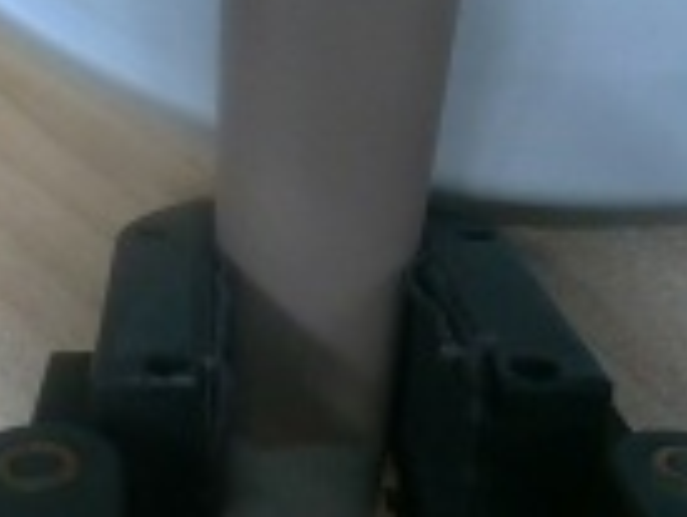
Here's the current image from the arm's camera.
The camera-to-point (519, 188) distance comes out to 0.109 meters.
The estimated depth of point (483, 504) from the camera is 0.078 meters.
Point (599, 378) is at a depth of 0.078 meters.
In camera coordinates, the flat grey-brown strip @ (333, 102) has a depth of 0.076 meters.
